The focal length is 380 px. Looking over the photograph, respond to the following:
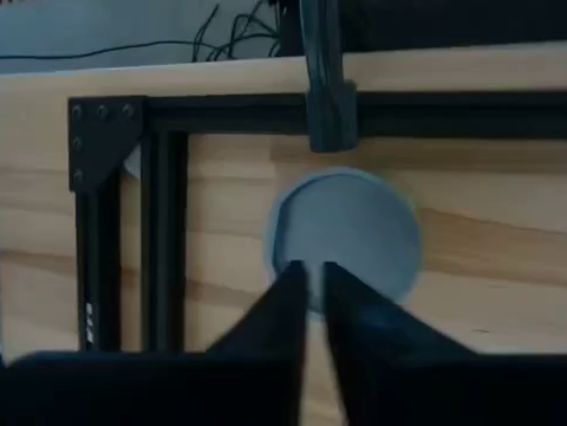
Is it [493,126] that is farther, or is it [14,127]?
[14,127]

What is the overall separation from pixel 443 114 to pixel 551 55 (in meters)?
0.050

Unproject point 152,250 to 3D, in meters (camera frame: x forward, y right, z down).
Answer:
(0.243, -0.083, 0.024)

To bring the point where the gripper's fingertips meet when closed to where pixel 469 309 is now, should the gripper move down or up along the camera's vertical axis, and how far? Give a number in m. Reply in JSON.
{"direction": "down", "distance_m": 0.028}

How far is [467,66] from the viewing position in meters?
0.177

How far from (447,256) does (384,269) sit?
0.200 ft

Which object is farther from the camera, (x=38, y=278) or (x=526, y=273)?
(x=38, y=278)

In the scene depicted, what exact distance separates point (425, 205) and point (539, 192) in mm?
49

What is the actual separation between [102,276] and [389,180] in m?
0.195

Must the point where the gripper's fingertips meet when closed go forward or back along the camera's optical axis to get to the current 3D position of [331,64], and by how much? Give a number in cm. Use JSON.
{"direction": "forward", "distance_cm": 5.3}

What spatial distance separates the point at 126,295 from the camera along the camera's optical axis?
263 mm

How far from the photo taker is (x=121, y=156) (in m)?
0.232

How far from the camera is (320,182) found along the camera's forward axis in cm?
15.1

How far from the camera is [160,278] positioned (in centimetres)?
24.6

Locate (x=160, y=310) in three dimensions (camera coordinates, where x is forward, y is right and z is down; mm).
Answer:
(247, -80, 63)

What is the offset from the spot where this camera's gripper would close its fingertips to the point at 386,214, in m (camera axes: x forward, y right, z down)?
(0.037, 0.029, -0.020)

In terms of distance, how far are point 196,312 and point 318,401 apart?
0.305 ft

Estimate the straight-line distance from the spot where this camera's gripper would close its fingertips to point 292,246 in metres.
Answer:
0.046

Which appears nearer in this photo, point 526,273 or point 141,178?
point 526,273

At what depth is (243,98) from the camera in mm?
205

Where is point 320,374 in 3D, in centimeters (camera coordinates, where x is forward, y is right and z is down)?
(22.1, 2.2, 9.4)

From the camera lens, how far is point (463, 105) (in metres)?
0.168

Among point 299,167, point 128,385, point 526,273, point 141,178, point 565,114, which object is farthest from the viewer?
point 141,178

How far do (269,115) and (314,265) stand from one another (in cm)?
9.0

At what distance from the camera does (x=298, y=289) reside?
0.279ft

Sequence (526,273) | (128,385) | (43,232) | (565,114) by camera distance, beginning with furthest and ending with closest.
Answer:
1. (43,232)
2. (526,273)
3. (565,114)
4. (128,385)

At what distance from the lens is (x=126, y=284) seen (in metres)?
0.263
